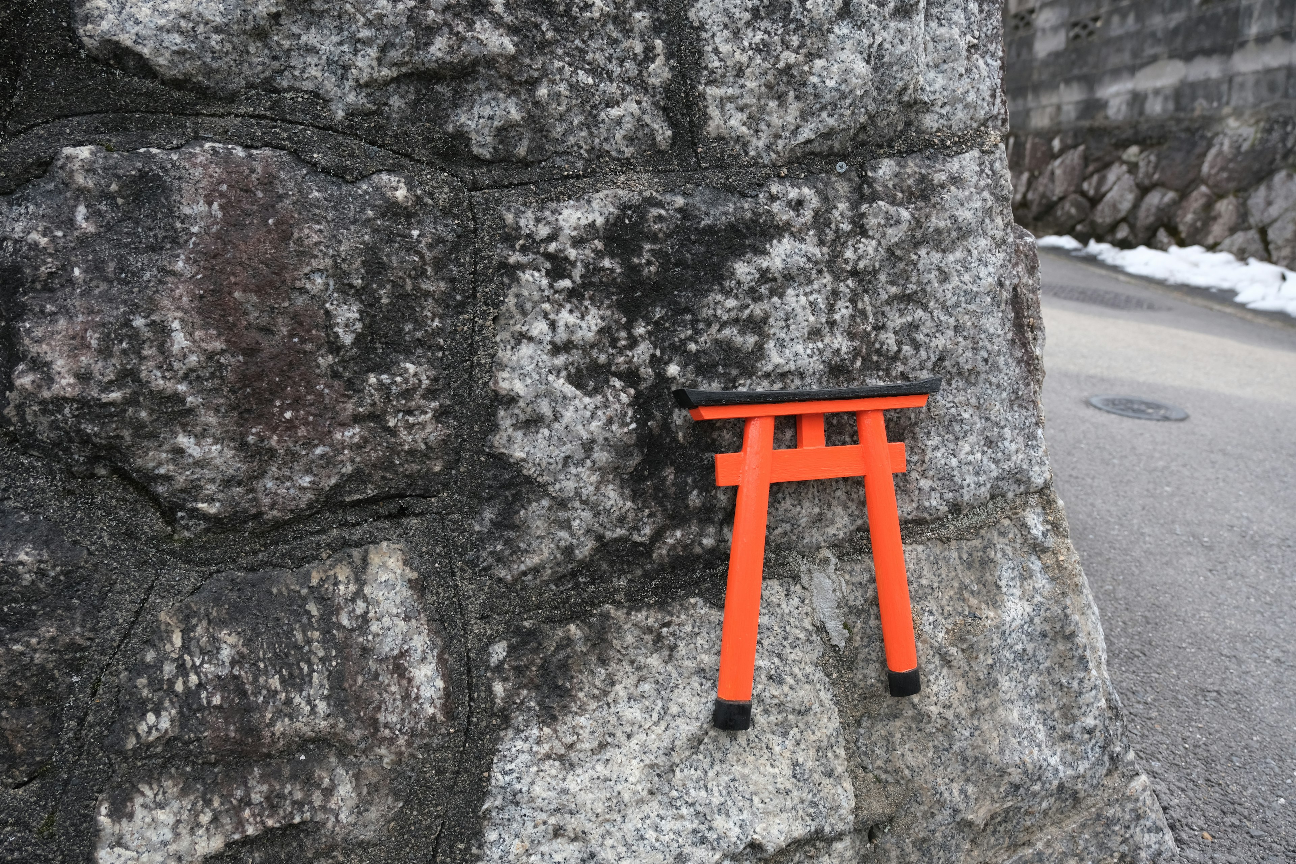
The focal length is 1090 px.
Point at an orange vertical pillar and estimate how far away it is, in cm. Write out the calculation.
Position in the image: (745, 578)
Edges: (730, 728), (761, 417)
Size in pixels = sqrt((761 - 730)**2 + (728 - 417)**2) = 313 px
Actual size ~ 25.5 cm
Depth = focal length * actual size / size in pixels = 1090 * 25.5 / 313 = 88.8 cm
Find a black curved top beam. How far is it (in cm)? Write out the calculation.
Position in the image: (799, 394)
Edges: (677, 402), (939, 386)
Size in pixels = sqrt((939 - 677)**2 + (402 - 386)**2) = 262 px
Actual size ~ 21.0 cm
Depth = focal length * actual size / size in pixels = 1090 * 21.0 / 262 = 87.4 cm
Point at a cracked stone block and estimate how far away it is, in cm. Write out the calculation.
Position in the image: (747, 329)
Edges: (498, 403), (1015, 290)
Size in pixels = sqrt((1015 - 498)**2 + (403 - 290)**2) = 529 px
Actual size ~ 43.9 cm
Depth = focal length * actual size / size in pixels = 1090 * 43.9 / 529 = 90.5 cm
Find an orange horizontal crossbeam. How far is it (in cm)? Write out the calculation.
Position in the image: (802, 408)
Edges: (688, 413), (924, 400)
Size in pixels = sqrt((924 - 688)**2 + (413 - 400)**2) = 236 px
Actual size ~ 19.3 cm
Depth = focal length * actual size / size in pixels = 1090 * 19.3 / 236 = 89.1 cm
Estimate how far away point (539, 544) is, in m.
0.877
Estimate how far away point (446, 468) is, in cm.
85.5
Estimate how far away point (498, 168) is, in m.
0.849
